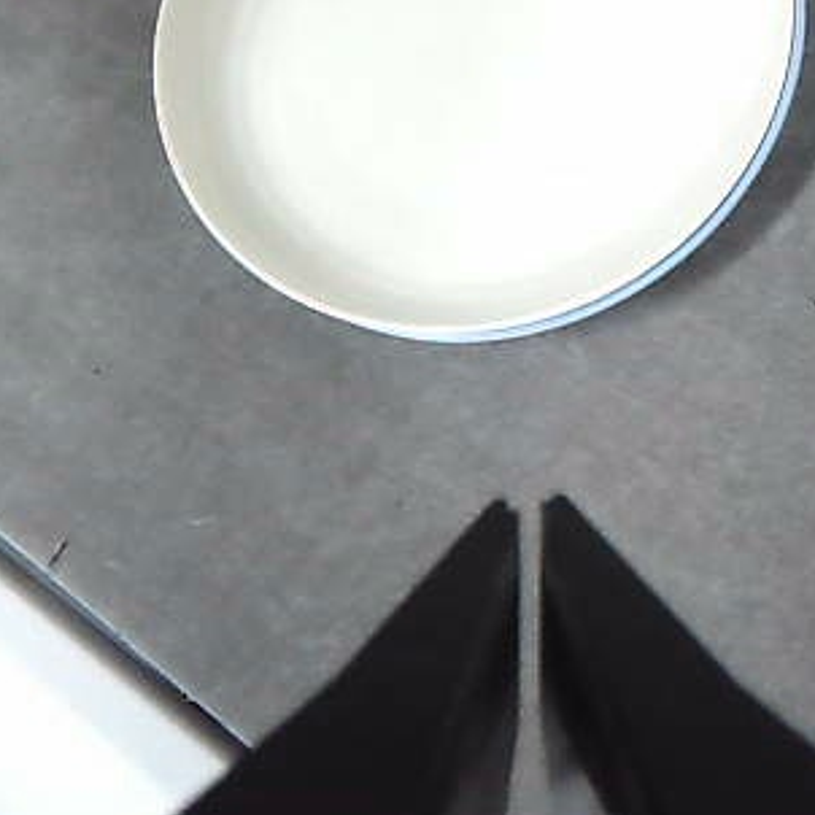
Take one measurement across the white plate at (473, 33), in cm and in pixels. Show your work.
Real size ~ 21.2 cm
Opposite edges: (155, 44), (802, 44)
Size in the image = 802 - 155 = 647 px
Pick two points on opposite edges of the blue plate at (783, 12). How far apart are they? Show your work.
Real size ~ 21.2 cm
Opposite edges: (155, 45), (802, 45)
Size in the image = 802 - 155 = 647 px
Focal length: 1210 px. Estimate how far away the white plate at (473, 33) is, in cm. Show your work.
Distance from the camera = focal length * real size / size in the image = 1210 * 21.2 / 647 = 39.6 cm
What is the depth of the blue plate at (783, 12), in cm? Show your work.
Distance from the camera = focal length * real size / size in the image = 1210 * 21.2 / 647 = 39.6 cm
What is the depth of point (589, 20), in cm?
39.6
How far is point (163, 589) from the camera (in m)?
0.381
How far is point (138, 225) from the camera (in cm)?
42.7
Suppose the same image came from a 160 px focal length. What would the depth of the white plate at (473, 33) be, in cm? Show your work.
Distance from the camera = focal length * real size / size in the image = 160 * 21.2 / 647 = 5.2 cm
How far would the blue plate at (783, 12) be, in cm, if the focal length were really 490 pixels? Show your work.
Distance from the camera = focal length * real size / size in the image = 490 * 21.2 / 647 = 16.1 cm
